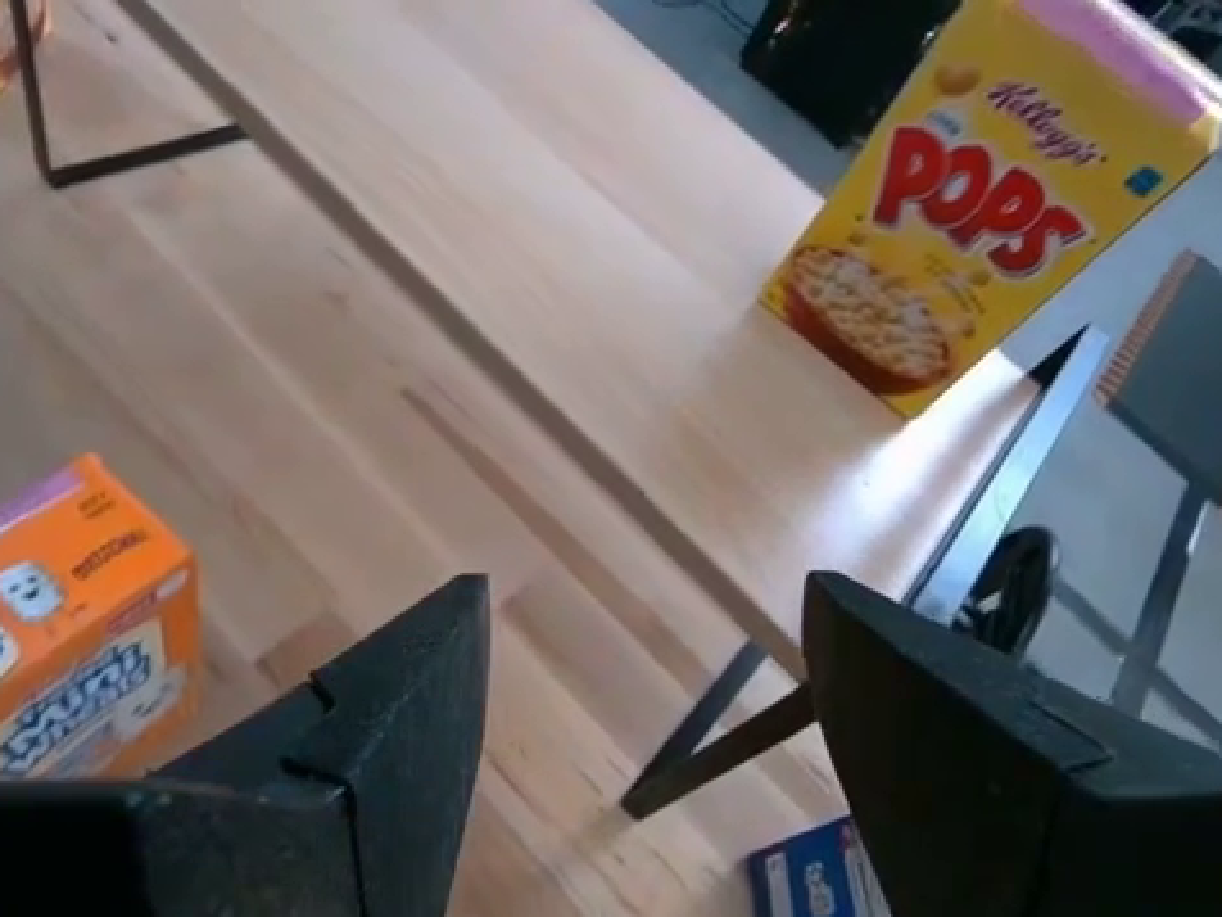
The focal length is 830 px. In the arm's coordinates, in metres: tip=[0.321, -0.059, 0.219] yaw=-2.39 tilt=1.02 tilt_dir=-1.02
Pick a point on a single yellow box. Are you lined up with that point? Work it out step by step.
Single yellow box: pixel (994, 191)
Spot straight below the gripper: (396, 895)
Gap right in the picture ~ 0.119 m
Gap up in the picture ~ 0.156 m
Picture right, in the arm's axes = (cos(yaw), sin(yaw)) = (cos(-2.39), sin(-2.39)) = (-0.731, -0.683)
Picture up, in the arm's axes = (-sin(yaw), cos(yaw)) = (0.683, -0.731)
Move = gap right * picture right + gap up * picture up = 0.119 * (-0.731, -0.683) + 0.156 * (0.683, -0.731) = (0.020, -0.195) m
New position = tip + move = (0.321, -0.059) + (0.020, -0.195) = (0.341, -0.254) m
Length of the move = sqrt(0.020**2 + (-0.195)**2) = 0.196 m
Lined up (within 0.02 m)? 0.196 >= 0.02, so no
